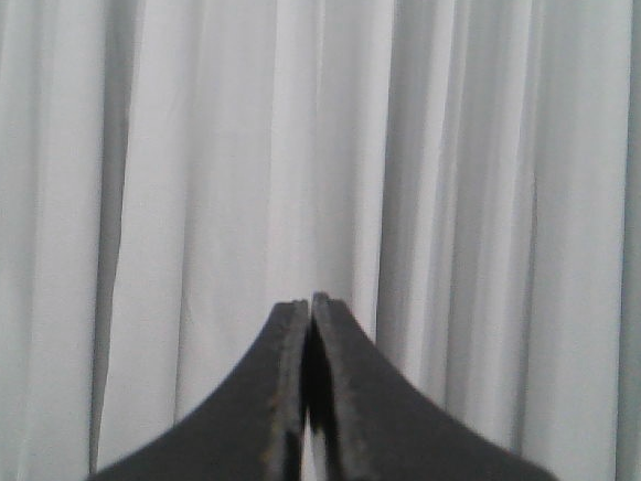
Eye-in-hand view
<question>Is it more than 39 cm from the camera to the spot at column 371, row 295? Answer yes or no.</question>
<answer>Yes.</answer>
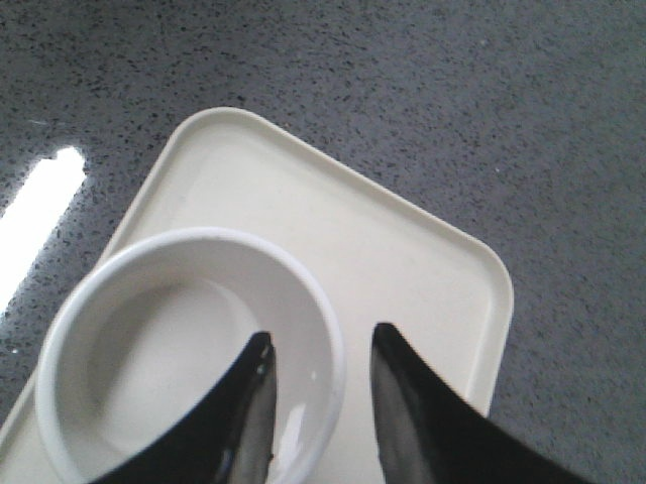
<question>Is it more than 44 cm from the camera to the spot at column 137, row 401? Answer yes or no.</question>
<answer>No.</answer>
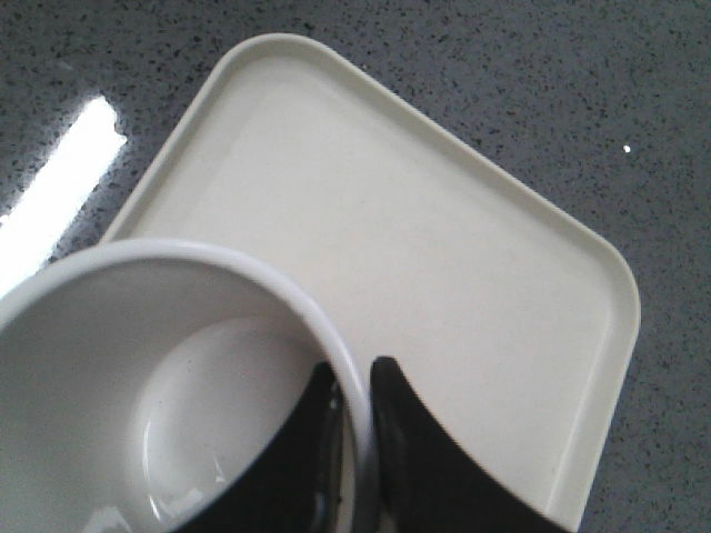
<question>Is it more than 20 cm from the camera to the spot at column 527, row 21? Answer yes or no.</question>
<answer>Yes.</answer>
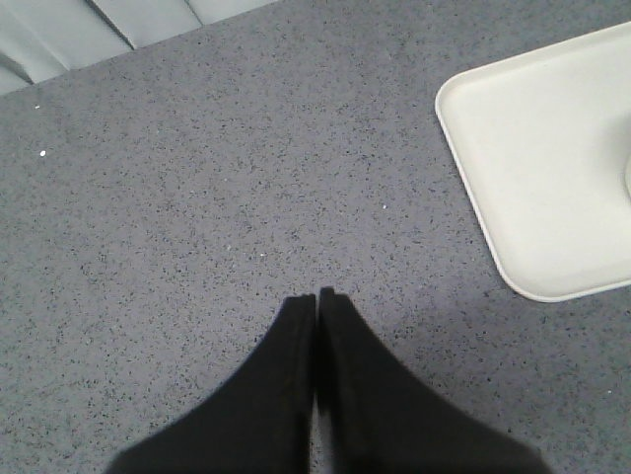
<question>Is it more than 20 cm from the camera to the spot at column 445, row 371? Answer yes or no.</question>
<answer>Yes.</answer>
